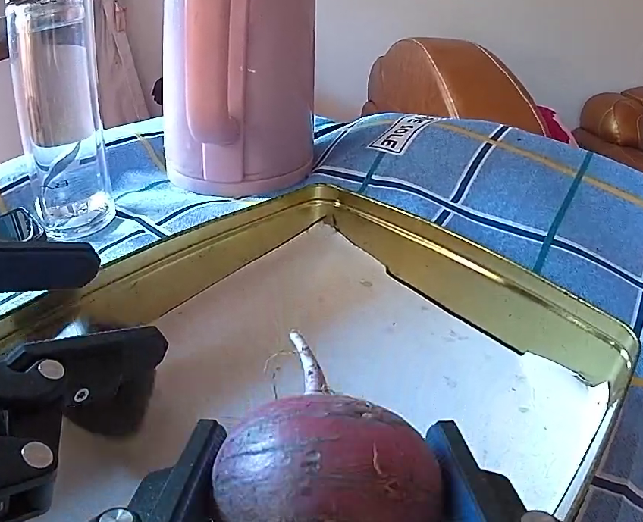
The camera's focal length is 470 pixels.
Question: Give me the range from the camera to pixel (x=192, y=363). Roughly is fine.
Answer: 203 millimeters

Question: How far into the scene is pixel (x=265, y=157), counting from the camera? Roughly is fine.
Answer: 374 millimeters

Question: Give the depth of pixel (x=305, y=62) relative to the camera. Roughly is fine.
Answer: 366 millimeters

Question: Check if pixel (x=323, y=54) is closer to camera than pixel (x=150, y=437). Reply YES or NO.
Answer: NO

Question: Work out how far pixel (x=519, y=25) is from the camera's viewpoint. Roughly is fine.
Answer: 2070 millimeters

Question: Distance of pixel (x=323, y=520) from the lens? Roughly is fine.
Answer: 74 millimeters

